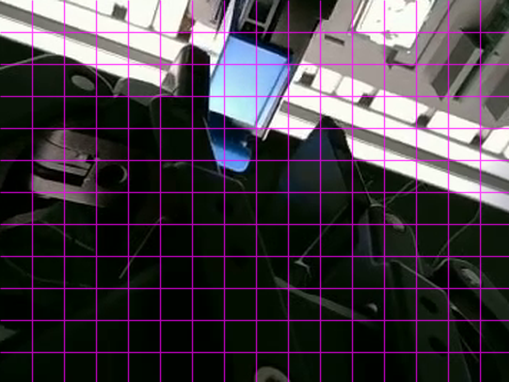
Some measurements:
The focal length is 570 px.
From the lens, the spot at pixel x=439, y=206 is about 146.9 cm away.
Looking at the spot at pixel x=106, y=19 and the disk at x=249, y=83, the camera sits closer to the disk at x=249, y=83.
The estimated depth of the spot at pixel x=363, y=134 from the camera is 37.0 cm.
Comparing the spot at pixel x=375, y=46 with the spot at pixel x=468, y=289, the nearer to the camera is the spot at pixel x=468, y=289.
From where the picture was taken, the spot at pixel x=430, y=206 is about 146.9 cm away.
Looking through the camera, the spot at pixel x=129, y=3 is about 31.6 cm away.
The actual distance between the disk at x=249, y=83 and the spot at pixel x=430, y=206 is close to 137.2 cm.
